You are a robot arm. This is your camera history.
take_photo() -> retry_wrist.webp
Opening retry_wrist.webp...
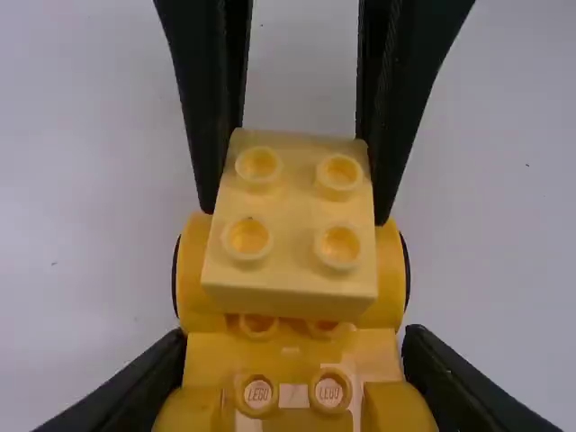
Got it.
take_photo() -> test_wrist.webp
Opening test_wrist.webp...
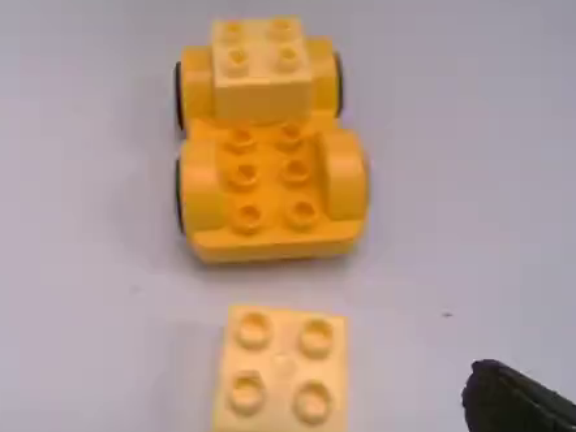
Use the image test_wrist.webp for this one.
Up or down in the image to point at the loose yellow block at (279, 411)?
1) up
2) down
2) down
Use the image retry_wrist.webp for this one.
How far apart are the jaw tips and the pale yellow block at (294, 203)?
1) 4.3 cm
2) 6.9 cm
1) 4.3 cm
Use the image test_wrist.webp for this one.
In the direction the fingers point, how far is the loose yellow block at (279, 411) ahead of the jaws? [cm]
1.9 cm.
